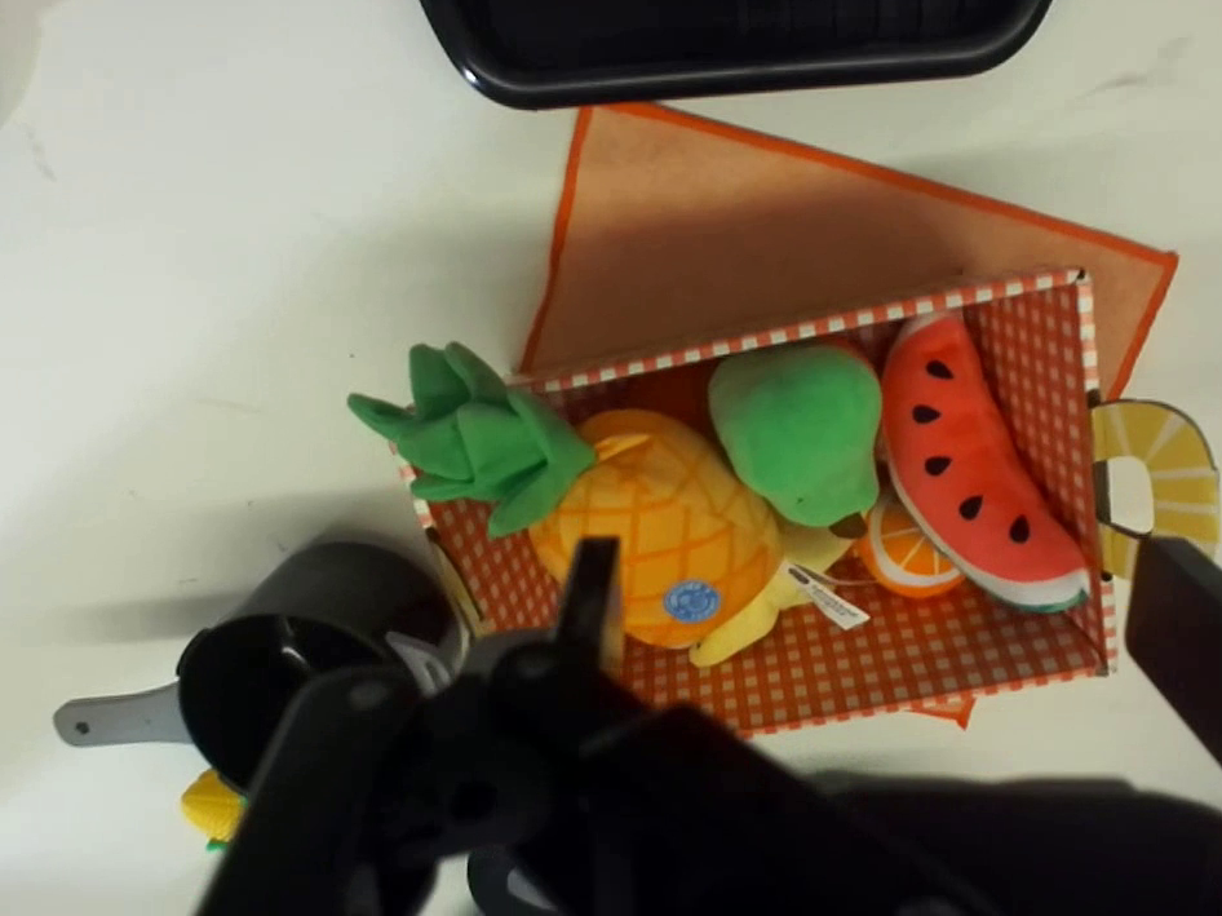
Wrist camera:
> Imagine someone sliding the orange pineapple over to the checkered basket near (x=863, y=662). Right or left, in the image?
Right.
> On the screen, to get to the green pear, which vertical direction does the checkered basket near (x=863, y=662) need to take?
Up.
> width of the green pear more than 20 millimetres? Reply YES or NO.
YES.
